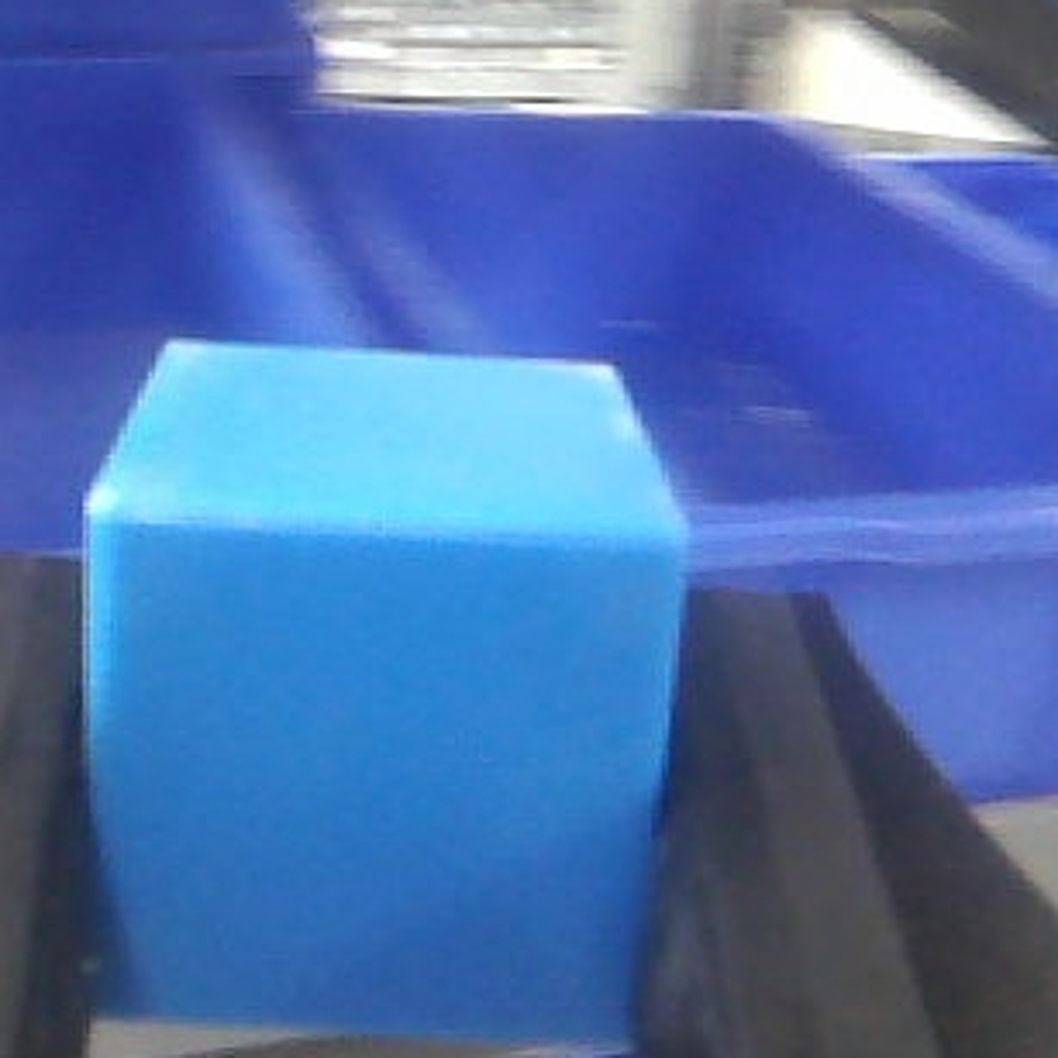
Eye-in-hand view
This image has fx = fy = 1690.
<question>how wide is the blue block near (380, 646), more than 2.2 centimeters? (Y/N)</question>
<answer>Y</answer>
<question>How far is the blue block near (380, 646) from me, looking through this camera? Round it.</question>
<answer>around 10 centimeters</answer>
